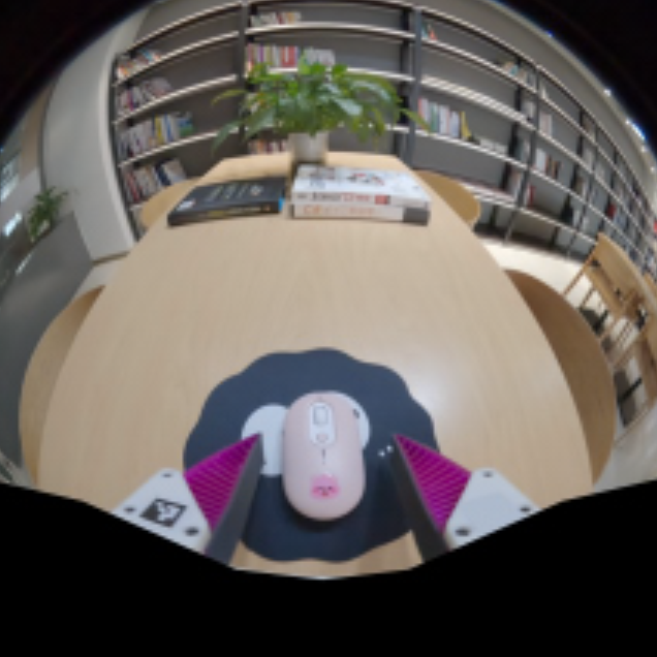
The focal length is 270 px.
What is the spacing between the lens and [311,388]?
0.805 feet

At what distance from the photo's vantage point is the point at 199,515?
7.2 cm

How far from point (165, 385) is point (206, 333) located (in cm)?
7.8

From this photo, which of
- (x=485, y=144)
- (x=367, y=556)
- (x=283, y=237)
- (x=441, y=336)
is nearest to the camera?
(x=367, y=556)

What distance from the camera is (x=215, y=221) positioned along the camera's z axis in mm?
476

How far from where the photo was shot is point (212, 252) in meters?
0.40

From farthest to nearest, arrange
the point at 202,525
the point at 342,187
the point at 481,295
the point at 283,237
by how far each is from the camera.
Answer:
the point at 342,187
the point at 283,237
the point at 481,295
the point at 202,525

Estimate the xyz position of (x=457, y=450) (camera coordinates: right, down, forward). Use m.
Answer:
(0.117, 0.110, 0.207)

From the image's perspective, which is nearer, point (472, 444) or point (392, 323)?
point (472, 444)

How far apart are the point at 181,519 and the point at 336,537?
0.14 meters

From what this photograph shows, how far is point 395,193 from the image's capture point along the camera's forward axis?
45.6 cm

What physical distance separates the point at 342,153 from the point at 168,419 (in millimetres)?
1056

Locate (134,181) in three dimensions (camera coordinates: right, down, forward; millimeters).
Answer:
(-1607, -1247, 1550)

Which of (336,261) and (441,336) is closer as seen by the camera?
(441,336)

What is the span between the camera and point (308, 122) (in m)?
0.44

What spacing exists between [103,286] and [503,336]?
2.301 ft

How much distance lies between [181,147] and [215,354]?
90.31 inches

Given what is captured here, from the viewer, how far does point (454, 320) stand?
315 mm

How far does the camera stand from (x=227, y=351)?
10.76 inches

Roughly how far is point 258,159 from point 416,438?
1.00 m

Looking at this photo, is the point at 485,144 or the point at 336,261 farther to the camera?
the point at 485,144

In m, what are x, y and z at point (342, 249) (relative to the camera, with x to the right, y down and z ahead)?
(0.022, -0.122, 0.406)

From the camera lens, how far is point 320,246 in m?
0.41
